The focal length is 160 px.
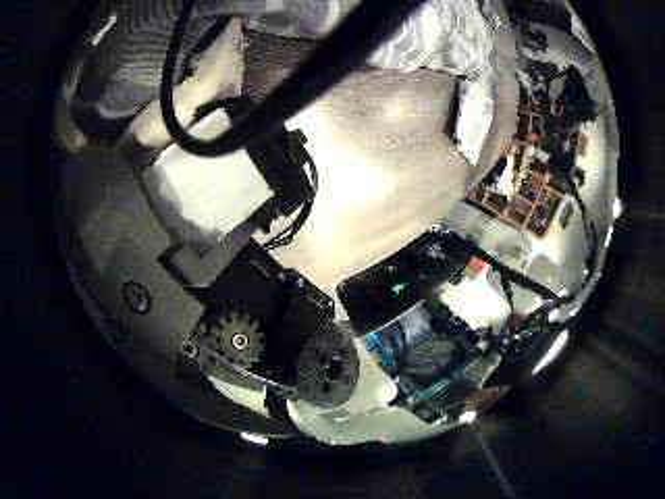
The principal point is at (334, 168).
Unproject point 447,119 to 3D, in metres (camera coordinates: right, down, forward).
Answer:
(0.159, -0.069, 0.185)

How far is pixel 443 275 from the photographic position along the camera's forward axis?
0.334 m

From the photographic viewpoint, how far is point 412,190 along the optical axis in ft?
0.659

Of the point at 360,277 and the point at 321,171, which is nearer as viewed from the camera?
the point at 321,171

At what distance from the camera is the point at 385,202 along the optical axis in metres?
0.186

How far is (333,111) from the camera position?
0.401ft

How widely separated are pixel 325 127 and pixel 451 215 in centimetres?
46.7

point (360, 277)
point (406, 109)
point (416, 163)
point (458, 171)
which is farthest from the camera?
point (360, 277)

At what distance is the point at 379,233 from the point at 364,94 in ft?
0.580

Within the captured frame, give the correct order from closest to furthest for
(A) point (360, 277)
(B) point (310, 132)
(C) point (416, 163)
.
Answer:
(B) point (310, 132) → (C) point (416, 163) → (A) point (360, 277)

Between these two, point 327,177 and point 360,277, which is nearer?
point 327,177

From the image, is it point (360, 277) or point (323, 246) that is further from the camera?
point (360, 277)

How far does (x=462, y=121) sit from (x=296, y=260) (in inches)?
11.38

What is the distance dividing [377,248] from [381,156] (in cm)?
14.6

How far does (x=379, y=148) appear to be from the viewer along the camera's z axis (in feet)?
0.502

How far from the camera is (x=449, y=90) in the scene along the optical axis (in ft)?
0.556

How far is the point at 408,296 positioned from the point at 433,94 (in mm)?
488

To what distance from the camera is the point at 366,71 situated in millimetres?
121

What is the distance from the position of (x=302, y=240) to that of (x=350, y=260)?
0.092 metres

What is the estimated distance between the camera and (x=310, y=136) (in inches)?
4.82

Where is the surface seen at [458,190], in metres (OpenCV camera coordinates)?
(0.259, 0.046, 0.275)

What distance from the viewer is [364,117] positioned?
0.135 meters

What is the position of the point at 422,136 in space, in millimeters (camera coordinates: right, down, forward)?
(107, -39, 174)
